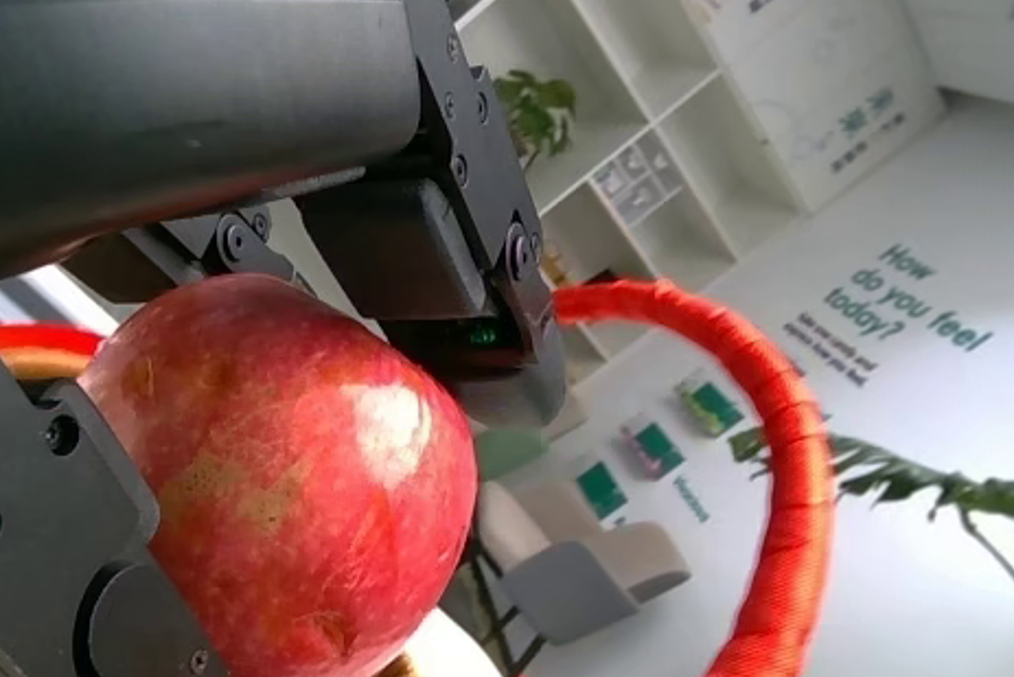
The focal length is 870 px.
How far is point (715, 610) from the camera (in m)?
2.808
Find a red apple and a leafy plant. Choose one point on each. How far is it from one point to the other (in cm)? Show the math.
Red apple: pixel (305, 459), depth ≈ 11.7 cm
Leafy plant: pixel (539, 108), depth ≈ 364.7 cm
Difference in the image plane ≈ 126.7 cm
Depth difference = 364.7 - 11.7 = 353.0 cm
Straight-line distance = √(difference in the image plane² + depth difference²) = √(126.7² + 353.0²) = 375.0 cm
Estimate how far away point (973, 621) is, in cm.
227.9
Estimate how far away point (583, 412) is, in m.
3.792
